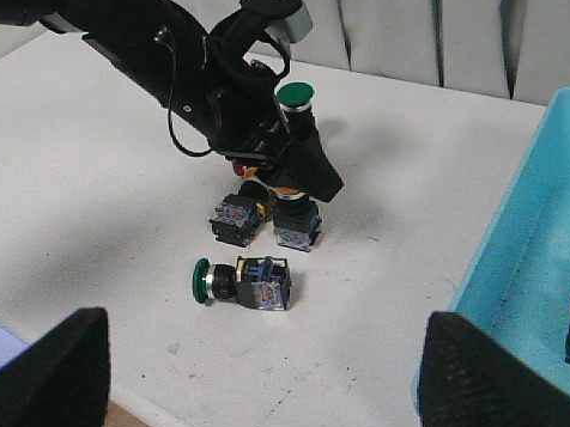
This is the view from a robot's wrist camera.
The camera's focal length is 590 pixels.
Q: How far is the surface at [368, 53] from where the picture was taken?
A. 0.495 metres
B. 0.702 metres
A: B. 0.702 metres
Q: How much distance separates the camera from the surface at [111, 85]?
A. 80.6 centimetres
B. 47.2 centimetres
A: A. 80.6 centimetres
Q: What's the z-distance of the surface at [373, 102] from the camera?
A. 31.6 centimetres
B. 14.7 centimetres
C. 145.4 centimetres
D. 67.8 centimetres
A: D. 67.8 centimetres
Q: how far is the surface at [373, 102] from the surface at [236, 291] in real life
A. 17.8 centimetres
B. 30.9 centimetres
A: B. 30.9 centimetres
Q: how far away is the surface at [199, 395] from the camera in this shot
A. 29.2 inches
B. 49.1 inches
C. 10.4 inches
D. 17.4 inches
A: D. 17.4 inches
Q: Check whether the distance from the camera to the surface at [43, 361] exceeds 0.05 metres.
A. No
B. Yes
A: B. Yes
